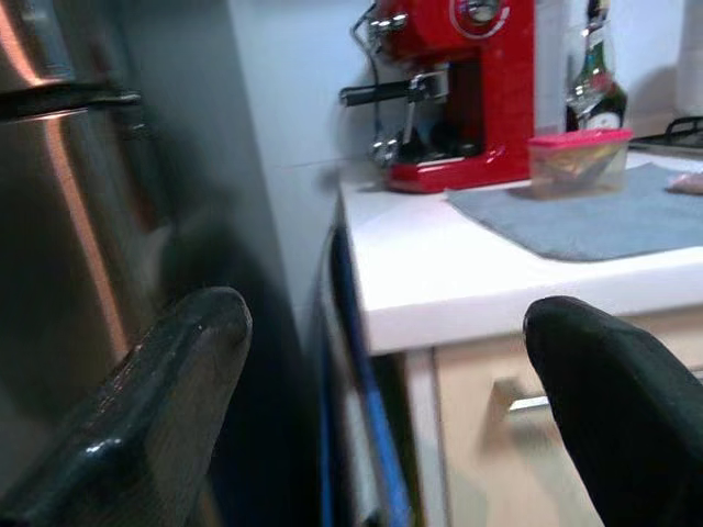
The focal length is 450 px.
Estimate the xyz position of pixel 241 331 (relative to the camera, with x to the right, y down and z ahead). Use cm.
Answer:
(-2.5, 1.4, 9.6)

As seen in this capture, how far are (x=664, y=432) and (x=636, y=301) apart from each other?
29.1 centimetres

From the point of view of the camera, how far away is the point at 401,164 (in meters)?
0.658

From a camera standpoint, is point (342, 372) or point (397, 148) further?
point (397, 148)

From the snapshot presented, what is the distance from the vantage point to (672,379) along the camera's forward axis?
6.5 centimetres

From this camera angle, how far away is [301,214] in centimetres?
87.0

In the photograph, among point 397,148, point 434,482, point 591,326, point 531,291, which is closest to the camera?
point 591,326

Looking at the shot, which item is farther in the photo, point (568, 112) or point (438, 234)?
point (568, 112)

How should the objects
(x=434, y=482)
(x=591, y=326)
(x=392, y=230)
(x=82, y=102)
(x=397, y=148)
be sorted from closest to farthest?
(x=591, y=326) < (x=82, y=102) < (x=434, y=482) < (x=392, y=230) < (x=397, y=148)

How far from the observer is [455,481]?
37.5 centimetres

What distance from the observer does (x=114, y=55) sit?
26.5 cm

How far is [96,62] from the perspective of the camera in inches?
9.75

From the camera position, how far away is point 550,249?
0.343m

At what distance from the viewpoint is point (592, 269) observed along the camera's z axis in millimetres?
306

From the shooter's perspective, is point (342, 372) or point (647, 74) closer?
point (342, 372)

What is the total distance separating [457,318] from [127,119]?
0.804 feet

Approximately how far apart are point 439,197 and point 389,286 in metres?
0.293

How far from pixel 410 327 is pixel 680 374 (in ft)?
0.783

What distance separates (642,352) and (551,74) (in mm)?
650

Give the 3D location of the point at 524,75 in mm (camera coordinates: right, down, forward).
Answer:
(226, -257, 595)

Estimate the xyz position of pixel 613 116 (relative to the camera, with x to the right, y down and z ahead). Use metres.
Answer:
(0.423, -0.247, 0.730)

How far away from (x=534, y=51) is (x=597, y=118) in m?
0.218

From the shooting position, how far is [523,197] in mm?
508
